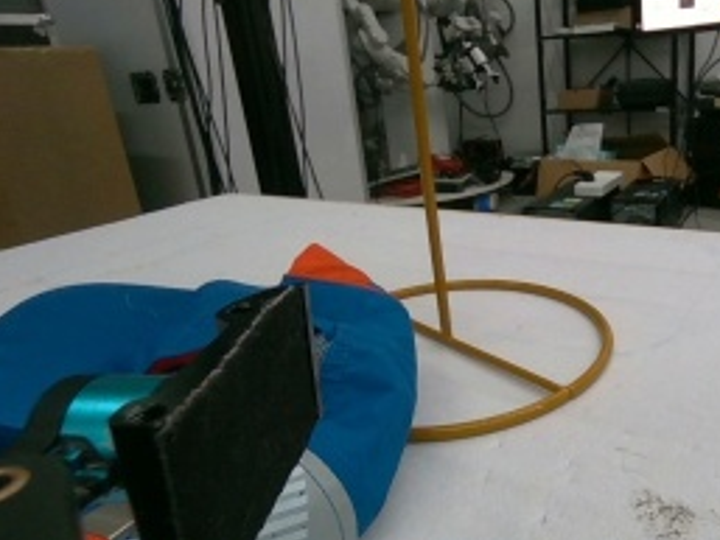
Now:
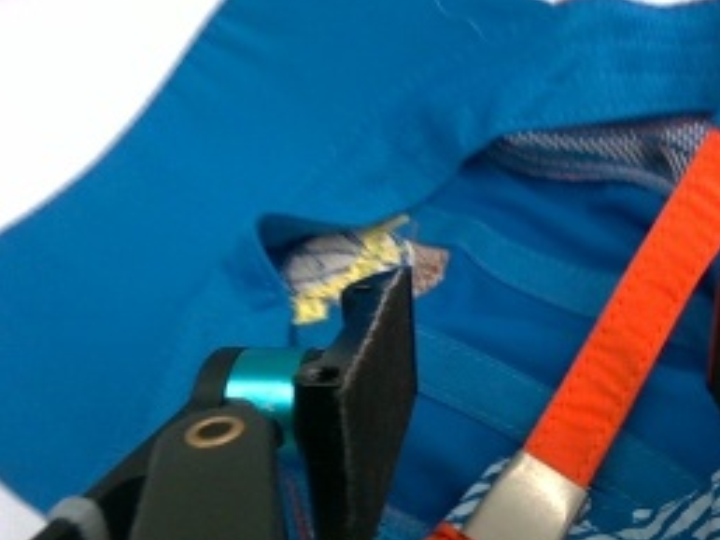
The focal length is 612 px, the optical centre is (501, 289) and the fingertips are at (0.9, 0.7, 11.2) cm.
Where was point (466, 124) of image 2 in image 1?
[140, 358]
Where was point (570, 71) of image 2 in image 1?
[203, 315]
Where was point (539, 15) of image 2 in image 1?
[187, 297]
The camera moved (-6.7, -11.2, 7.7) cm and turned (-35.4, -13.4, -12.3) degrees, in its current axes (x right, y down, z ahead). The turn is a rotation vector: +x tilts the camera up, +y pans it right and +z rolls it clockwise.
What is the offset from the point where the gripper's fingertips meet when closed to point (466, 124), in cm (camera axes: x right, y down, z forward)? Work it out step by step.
Same point in image 1: (140, 358)
Lens distortion: small
With the camera's turn undone = (140, 358) rotated by (35.4, 13.4, 12.3) degrees = (309, -107)
Shift in y = -107 - 124 = -231 px
Pixels from centre = -107 - 289 = -396 px
Depth = (focal length × move down - pixels from centre × move ahead) / shift = (612 × (-11.2) - (-396) × 7.7) / (-231) = (-6854.4 - (-3049.2)) / (-231) = -3805.2 / (-231) = 16.5 cm
Right of the camera = (x - centre x) × depth / focal length = (466 - 501) × 16.5 / 612 = -0.9 cm
Down from the camera = (y - centre y) × depth / focal length = (124 - 289) × 16.5 / 612 = -4.4 cm
From the fingertips = (right, down, depth) - fingertips = (-0.9, -4.4, 16.5) - (0.9, 0.7, 11.2) = (-1.8, -5.1, 5.3) cm
Is that point where the fingertips would close? no
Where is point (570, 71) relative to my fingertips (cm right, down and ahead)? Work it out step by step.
Same point in image 1: (203, 315)
Lens distortion: small
With the camera's turn undone = (203, 315) rotated by (35.4, 13.4, 12.3) degrees = (371, -152)
Shift in y = -152 - 71 = -223 px
Pixels from centre = -152 - 289 = -441 px
Depth = (focal length × move down - pixels from centre × move ahead) / shift = (612 × (-11.2) - (-441) × 7.7) / (-223) = (-6854.4 - (-3395.7)) / (-223) = -3458.7 / (-223) = 15.5 cm
Right of the camera = (x - centre x) × depth / focal length = (570 - 501) × 15.5 / 612 = 1.7 cm
Down from the camera = (y - centre y) × depth / focal length = (71 - 289) × 15.5 / 612 = -5.5 cm
From the fingertips = (right, down, depth) - fingertips = (1.7, -5.5, 15.5) - (0.9, 0.7, 11.2) = (0.8, -6.2, 4.3) cm
Is that point where the fingertips would close? no
